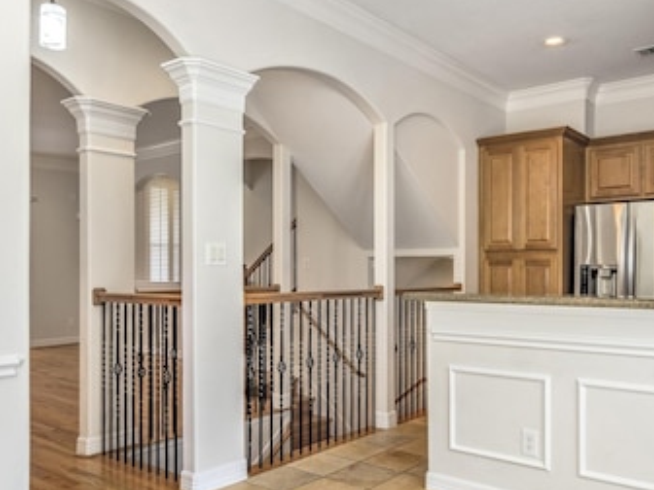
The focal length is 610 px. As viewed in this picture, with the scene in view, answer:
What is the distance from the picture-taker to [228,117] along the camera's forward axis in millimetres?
3379

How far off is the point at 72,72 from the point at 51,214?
6214 mm

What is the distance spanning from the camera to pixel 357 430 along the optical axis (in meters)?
4.77

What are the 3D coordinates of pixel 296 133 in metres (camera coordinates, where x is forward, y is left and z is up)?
(5.72, 0.25, 1.01)

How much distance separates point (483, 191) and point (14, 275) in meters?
4.10

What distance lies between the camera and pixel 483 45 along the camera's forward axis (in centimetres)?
461

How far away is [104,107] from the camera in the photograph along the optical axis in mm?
4138

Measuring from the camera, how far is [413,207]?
5334mm

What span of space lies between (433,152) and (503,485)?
10.4ft

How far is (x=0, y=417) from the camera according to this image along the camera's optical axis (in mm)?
2108

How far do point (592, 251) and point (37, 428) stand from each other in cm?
453

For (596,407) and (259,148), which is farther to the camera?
(259,148)

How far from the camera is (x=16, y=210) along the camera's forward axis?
85.8 inches

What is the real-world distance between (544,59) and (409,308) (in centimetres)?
229

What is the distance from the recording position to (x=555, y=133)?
16.4 ft

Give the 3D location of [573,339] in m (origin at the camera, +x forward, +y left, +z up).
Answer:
(2.55, -1.09, -0.42)

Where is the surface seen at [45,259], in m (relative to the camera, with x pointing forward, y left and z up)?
(9.61, 4.17, -0.26)

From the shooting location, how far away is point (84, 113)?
161 inches

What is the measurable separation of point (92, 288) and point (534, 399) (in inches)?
112

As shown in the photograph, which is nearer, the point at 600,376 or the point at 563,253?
the point at 600,376

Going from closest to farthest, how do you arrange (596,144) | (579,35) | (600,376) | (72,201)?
(600,376) < (579,35) < (596,144) < (72,201)

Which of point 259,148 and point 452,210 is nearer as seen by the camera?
point 452,210

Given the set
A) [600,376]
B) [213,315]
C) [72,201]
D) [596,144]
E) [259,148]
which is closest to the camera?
[600,376]
